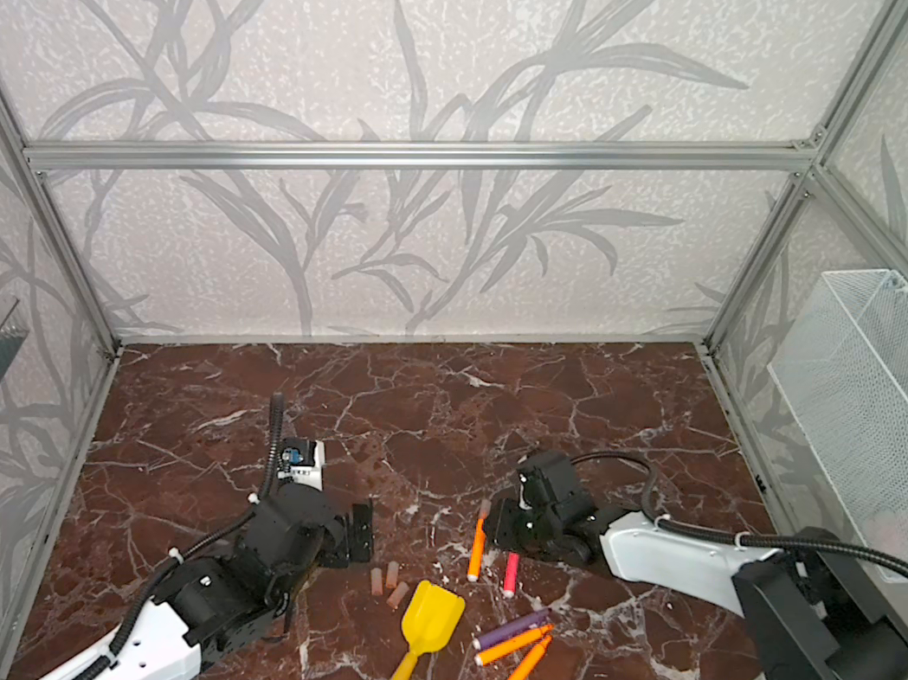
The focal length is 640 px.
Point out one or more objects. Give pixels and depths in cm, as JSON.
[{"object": "yellow toy shovel", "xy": [432, 619], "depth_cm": 88.2}]
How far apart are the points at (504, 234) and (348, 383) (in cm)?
38.5
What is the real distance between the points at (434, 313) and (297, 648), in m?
0.663
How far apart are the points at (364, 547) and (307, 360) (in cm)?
57.6
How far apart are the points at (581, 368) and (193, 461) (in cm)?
72.1
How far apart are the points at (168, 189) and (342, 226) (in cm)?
28.7
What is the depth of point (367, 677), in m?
0.845
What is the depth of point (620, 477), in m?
1.053
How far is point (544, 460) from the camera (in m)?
0.749
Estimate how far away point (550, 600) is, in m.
0.910
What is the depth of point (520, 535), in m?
0.831
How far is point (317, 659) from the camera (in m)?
0.860
